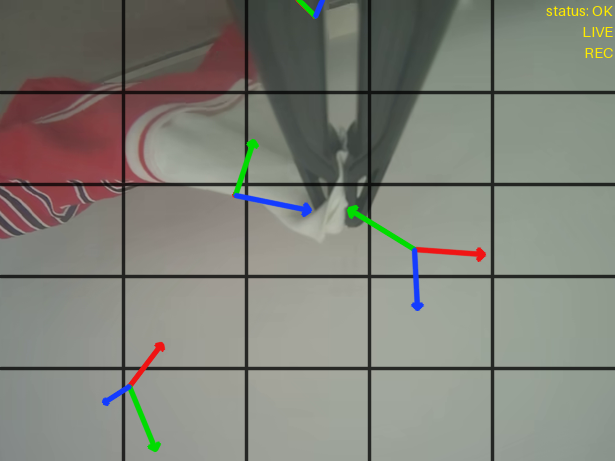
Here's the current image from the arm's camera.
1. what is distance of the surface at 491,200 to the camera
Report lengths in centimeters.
32.7
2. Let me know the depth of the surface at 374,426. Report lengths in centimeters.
25.5
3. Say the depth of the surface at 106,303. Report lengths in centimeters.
37.6
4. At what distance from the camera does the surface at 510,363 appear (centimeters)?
25.1
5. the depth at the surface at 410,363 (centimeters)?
27.1
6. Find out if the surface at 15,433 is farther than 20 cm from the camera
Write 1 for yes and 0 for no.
1
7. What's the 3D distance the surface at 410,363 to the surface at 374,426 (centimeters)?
6.1
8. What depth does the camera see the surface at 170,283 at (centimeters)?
36.9
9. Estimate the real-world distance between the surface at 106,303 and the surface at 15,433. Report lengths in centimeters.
18.9
